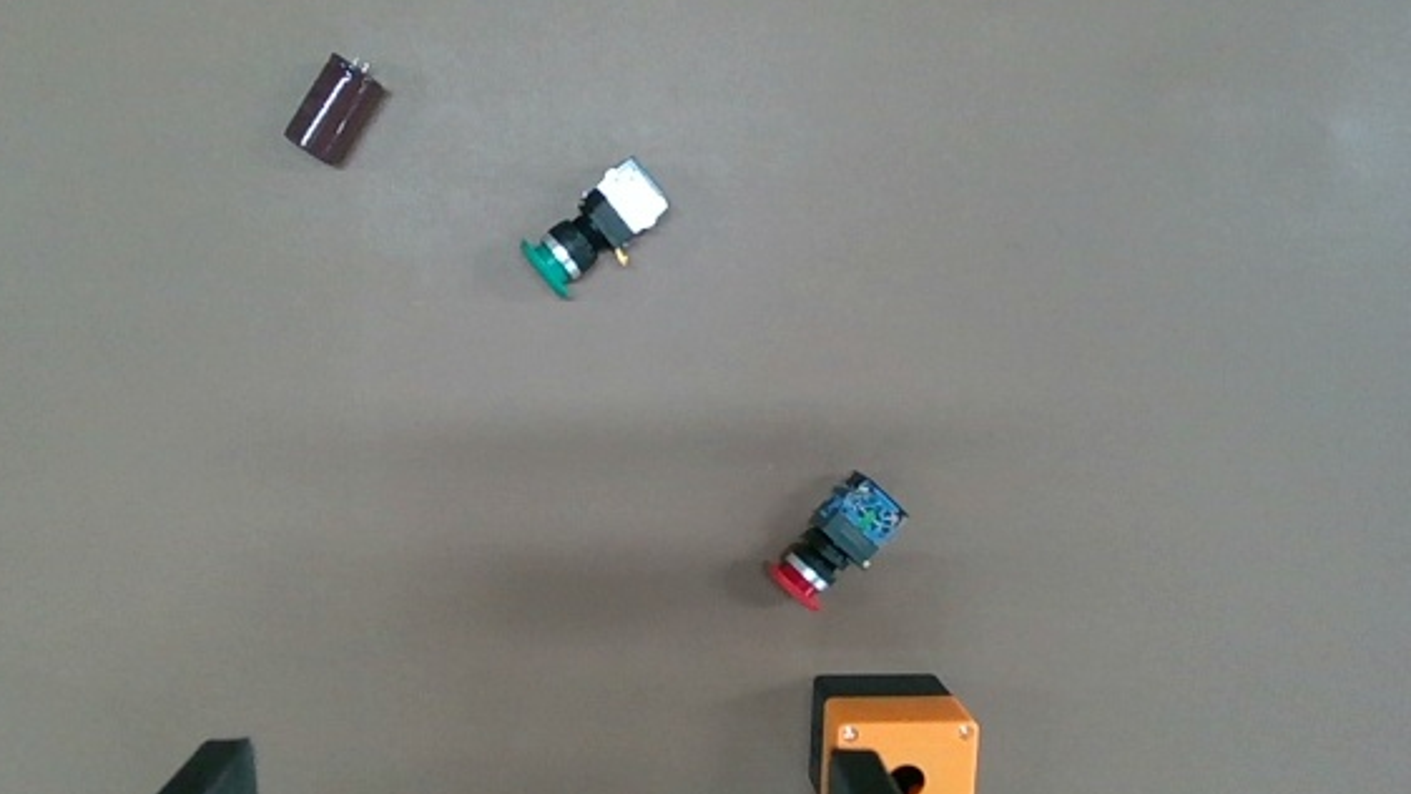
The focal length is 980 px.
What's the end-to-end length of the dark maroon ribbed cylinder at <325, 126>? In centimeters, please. I'd put the dark maroon ribbed cylinder at <325, 126> at 5.4 cm.
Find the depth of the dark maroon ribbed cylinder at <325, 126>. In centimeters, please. Around 50.6 cm.
